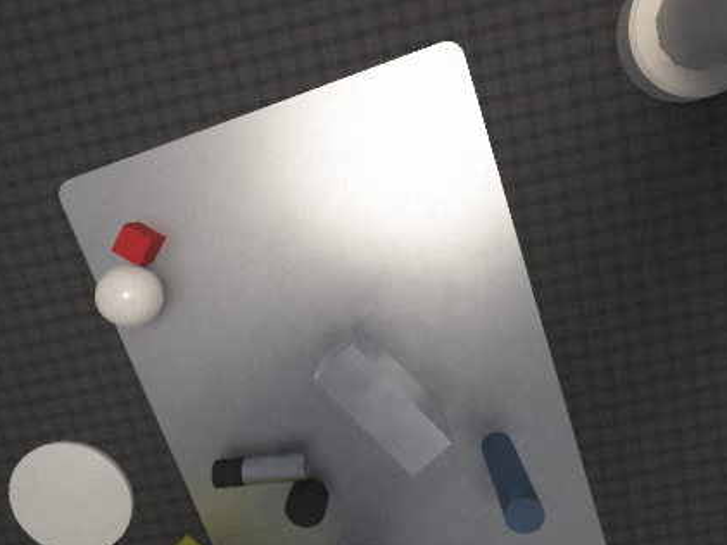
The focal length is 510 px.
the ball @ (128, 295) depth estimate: 33.9 centimeters
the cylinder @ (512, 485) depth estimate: 31.2 centimeters
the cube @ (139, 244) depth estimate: 35.2 centimeters
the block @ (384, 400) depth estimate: 33.0 centimeters
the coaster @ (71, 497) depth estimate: 40.7 centimeters
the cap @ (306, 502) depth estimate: 38.0 centimeters
